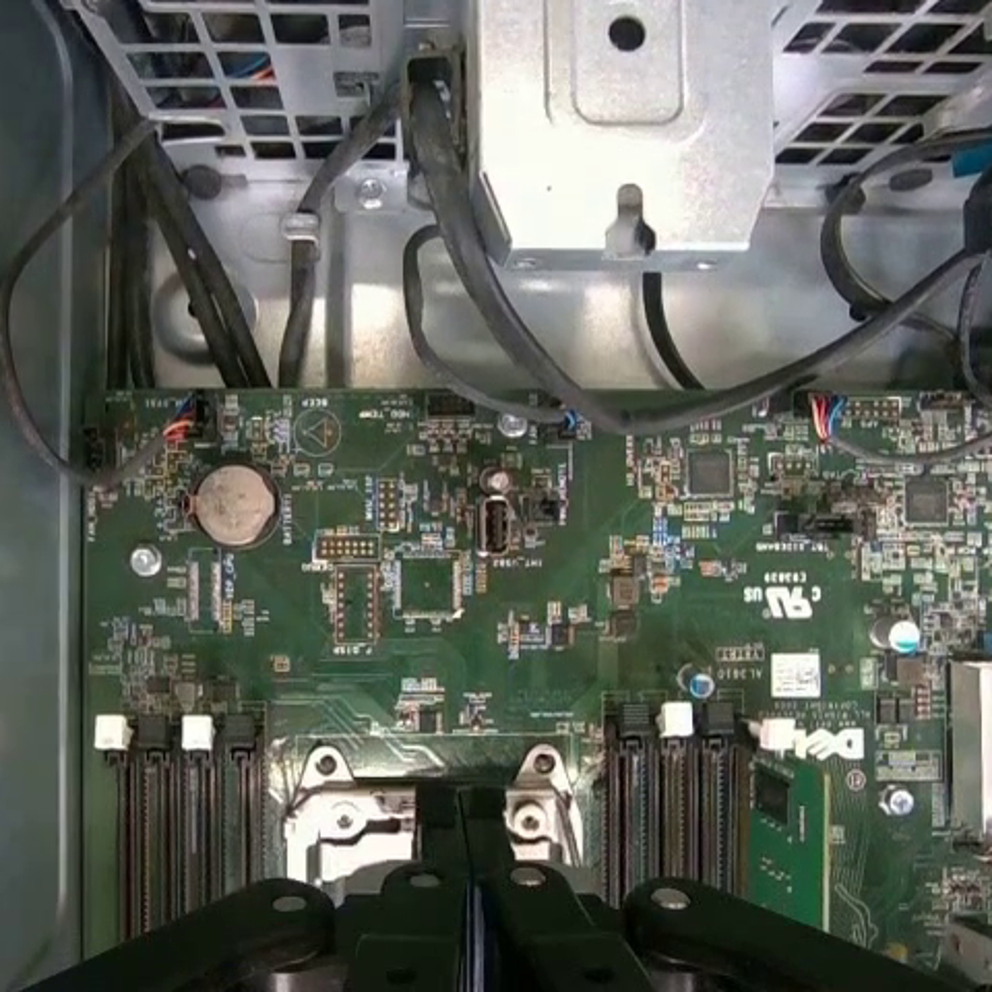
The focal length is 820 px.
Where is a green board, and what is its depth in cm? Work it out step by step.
Pixel: (656, 567)
Edge pixels: (86, 668), (945, 683)
Apparent size = sqrt((945 - 86)**2 + (683 - 668)**2) = 859 px
Physical size ~ 22.4 cm
Depth = focal length * physical size / apparent size = 820 * 22.4 / 859 = 21.4 cm
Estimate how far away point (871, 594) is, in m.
0.214
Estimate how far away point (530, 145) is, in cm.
13.2
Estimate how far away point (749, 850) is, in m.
0.202
